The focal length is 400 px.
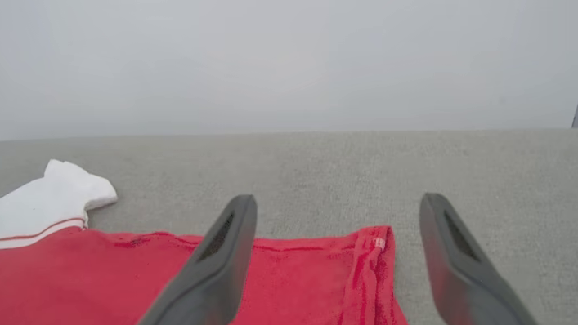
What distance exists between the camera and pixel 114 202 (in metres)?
0.402

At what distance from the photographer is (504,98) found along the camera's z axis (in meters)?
0.556

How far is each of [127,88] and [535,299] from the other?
2.087 feet

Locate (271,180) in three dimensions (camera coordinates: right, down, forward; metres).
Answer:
(-0.016, 0.016, 0.384)

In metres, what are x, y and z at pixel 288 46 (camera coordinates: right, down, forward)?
(-0.001, -0.167, 0.576)

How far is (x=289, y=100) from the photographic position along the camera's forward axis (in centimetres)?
63.0

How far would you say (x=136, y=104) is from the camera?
27.33 inches

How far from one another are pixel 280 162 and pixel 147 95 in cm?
36.6

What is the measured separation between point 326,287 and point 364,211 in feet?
0.254

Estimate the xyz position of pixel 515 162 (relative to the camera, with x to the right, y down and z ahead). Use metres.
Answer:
(0.205, 0.000, 0.350)

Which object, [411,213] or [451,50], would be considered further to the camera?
[451,50]

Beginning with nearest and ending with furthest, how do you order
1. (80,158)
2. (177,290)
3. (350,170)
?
(177,290), (350,170), (80,158)

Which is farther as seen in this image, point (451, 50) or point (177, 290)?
point (451, 50)

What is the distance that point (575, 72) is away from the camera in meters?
0.513

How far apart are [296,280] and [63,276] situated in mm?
183

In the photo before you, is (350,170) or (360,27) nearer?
(350,170)

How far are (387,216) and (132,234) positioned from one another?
208mm

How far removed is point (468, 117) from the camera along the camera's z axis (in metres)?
0.588

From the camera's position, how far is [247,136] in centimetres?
46.9

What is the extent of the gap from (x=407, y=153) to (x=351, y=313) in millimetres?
185

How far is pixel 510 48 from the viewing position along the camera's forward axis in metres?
0.512

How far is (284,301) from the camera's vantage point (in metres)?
0.273

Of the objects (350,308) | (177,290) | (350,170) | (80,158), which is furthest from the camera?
(80,158)
